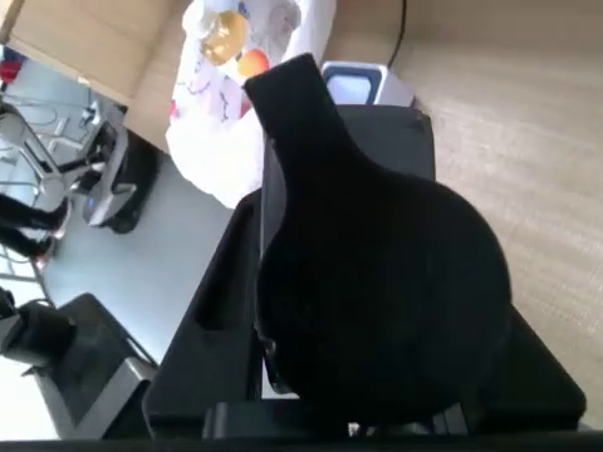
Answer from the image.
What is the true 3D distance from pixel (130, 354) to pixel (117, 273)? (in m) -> 1.80 m
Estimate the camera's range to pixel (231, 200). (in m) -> 0.55 m
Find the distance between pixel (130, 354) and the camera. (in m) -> 0.56 m
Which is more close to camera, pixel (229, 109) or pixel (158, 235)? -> pixel (229, 109)
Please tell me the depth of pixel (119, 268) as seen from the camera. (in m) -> 2.20 m
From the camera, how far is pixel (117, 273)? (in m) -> 2.20 m
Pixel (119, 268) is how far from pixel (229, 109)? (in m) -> 1.85 m
